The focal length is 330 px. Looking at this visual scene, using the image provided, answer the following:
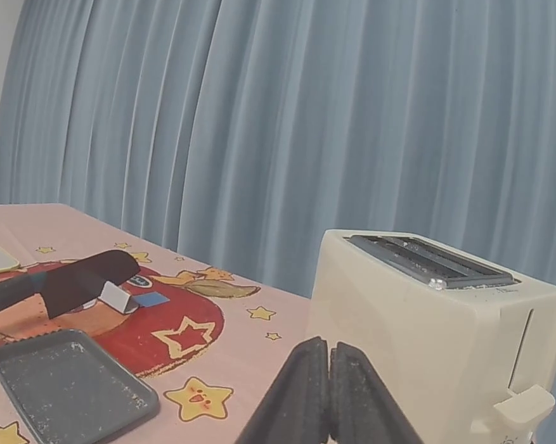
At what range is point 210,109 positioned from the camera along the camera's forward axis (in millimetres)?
1237

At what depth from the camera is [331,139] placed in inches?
40.26

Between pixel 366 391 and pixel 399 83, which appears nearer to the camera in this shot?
pixel 366 391

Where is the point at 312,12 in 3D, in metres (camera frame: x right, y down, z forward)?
(0.100, -0.715, 0.988)

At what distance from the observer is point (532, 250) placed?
0.754 meters

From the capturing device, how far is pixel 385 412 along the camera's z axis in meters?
0.066

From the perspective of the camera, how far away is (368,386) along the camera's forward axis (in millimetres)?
75

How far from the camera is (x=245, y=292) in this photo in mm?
556

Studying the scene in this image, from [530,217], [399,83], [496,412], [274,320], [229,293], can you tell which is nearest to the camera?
[496,412]

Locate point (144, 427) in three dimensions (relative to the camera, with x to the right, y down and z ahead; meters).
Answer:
(-0.112, 0.169, 0.247)

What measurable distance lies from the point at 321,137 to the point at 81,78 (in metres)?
1.690

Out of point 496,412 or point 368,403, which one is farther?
point 496,412

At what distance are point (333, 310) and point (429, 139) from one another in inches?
30.25

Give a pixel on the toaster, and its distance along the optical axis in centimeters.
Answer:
[442, 349], 17.0 centimeters

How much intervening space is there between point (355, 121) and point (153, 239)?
1.032 metres

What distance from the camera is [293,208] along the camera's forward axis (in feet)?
3.651

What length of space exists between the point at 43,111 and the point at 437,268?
2767 mm

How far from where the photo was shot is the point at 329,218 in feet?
3.411
